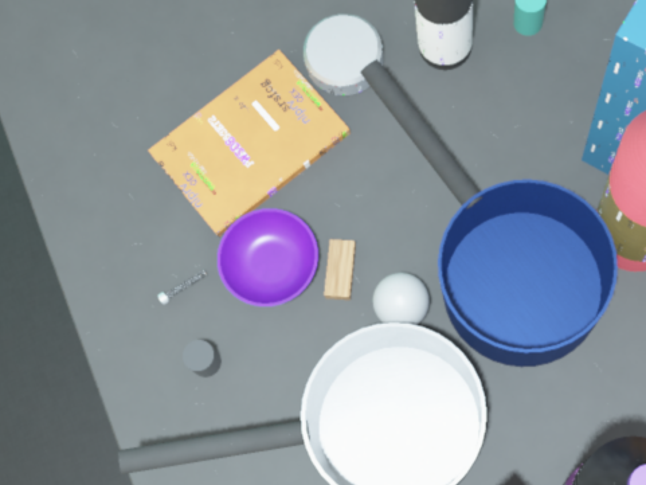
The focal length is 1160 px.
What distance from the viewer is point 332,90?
125.0cm

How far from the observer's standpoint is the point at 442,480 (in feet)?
3.72

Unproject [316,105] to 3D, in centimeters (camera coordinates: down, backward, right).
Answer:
(-14.8, -124.8, -0.7)

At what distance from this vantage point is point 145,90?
129.2cm

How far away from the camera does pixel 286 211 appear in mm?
1203

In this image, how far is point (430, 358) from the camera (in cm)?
116.9

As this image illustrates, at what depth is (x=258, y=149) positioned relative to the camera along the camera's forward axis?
1242mm

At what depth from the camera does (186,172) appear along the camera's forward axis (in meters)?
1.24

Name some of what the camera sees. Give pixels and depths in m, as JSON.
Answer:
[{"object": "book", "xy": [249, 143], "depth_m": 1.245}, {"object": "cylinder", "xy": [202, 358], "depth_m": 1.163}]

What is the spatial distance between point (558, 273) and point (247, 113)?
373 mm

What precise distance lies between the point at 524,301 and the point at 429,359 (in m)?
0.11

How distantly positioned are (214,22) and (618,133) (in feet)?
1.57

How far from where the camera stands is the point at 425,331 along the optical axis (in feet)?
3.56

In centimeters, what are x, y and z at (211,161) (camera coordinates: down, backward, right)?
(-8.6, -124.4, -11.8)
